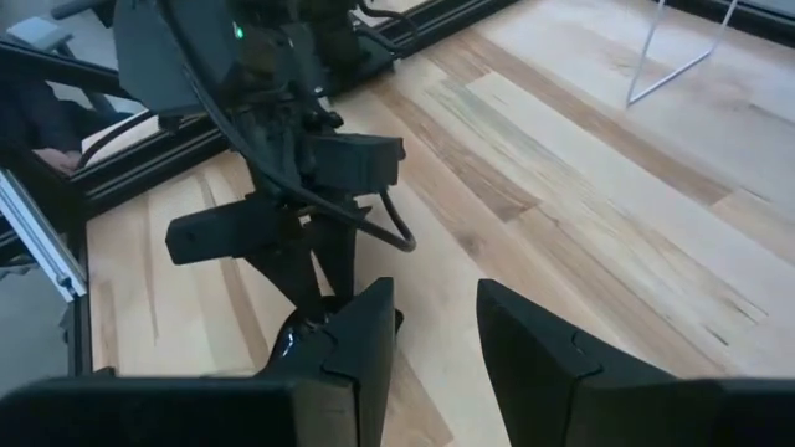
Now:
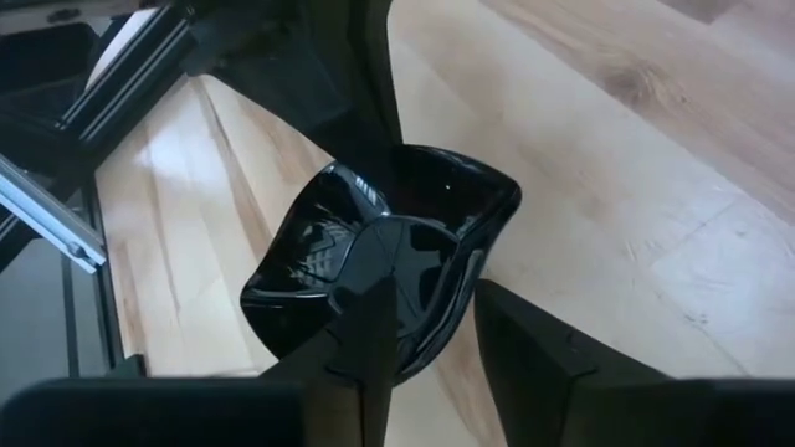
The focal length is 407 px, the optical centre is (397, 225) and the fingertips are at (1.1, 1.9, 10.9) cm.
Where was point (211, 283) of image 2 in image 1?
[191, 321]
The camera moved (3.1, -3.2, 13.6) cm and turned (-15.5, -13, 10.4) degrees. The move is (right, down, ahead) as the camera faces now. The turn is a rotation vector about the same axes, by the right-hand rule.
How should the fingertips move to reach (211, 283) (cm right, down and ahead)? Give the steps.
In image 1: (191, 321)
Lens distortion: small
Without the rotation = (191, 321) rotated by (15.5, 13, -10.4) degrees = (310, 230)
Disparity in x = 310 - 211 = 99 px
Pixels from centre = 310 - 397 = -87 px
Depth = (focal length * move right - pixels from centre * move ahead) / disparity = (407 * 3.1 - (-87) * 13.6) / 99 = (1261.7 - (-1183.2)) / 99 = 2444.9 / 99 = 24.7 cm
Right of the camera = (x - centre x) * depth / focal length = (211 - 397) * 24.7 / 407 = -11.3 cm
Down from the camera = (y - centre y) * depth / focal length = (283 - 225) * 24.7 / 407 = 3.5 cm
Offset = (right, down, depth) - fingertips = (-11.3, 3.5, 24.7) - (1.1, 1.9, 10.9) = (-12.4, 1.6, 13.8) cm
Between the fingers? no
